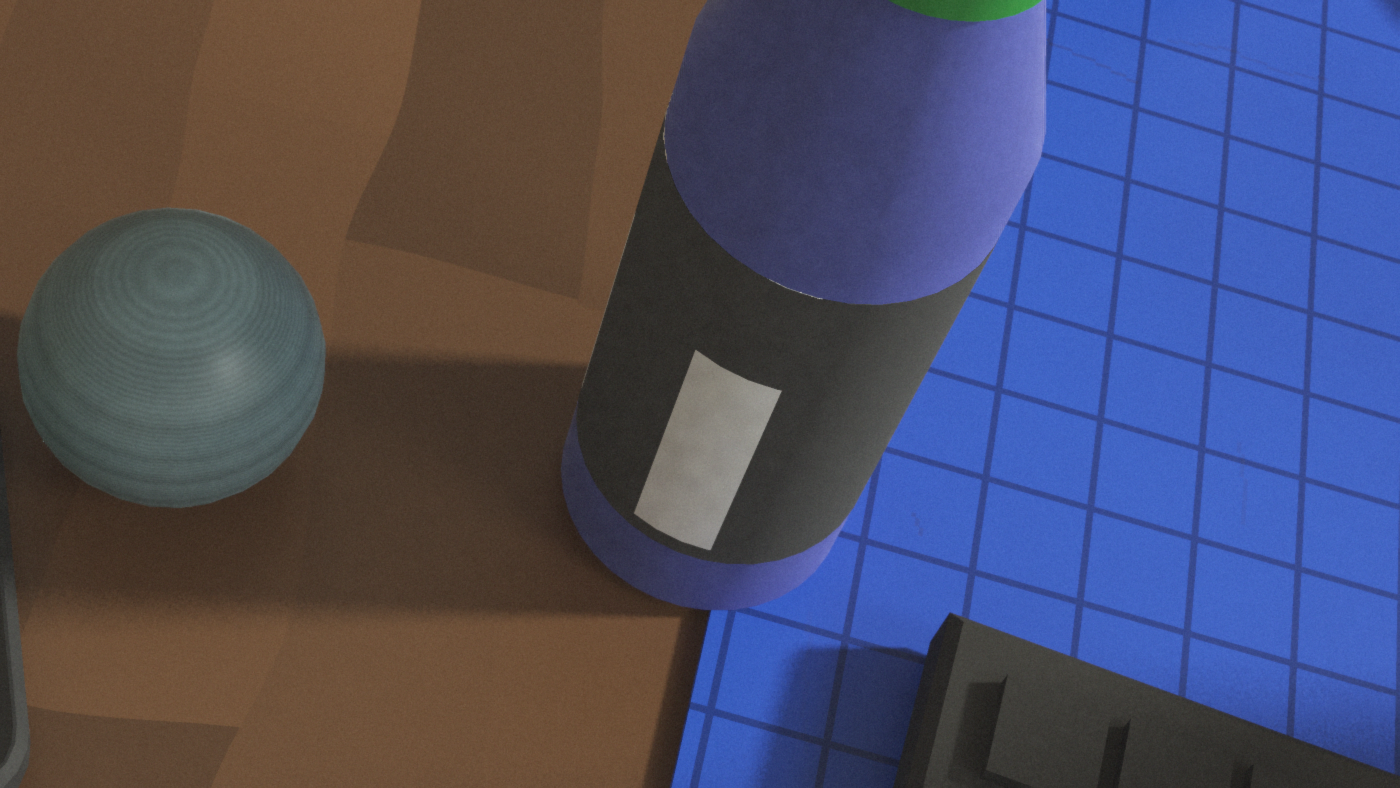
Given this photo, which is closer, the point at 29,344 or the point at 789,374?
the point at 789,374

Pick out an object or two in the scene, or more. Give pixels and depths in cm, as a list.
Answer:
- ball (171, 357): 29.5 cm

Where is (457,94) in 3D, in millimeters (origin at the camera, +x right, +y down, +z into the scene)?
(-42, -52, 381)

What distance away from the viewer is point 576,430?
1.082 feet

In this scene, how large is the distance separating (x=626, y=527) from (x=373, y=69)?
0.105 meters

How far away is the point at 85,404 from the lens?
297 millimetres

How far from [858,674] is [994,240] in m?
0.088

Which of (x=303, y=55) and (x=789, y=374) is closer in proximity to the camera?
(x=789, y=374)

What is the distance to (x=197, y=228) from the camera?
1.003ft

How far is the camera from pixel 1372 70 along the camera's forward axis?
0.429m

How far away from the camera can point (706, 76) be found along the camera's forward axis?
0.259 m

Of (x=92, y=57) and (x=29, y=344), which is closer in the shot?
(x=29, y=344)

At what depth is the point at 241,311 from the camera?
11.82 inches

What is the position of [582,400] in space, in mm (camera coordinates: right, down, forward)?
(-17, 1, 325)

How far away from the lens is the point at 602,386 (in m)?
0.312

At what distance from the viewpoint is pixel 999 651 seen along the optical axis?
32.5 centimetres

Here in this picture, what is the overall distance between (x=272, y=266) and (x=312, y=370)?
1.6cm

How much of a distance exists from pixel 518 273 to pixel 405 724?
8.3cm
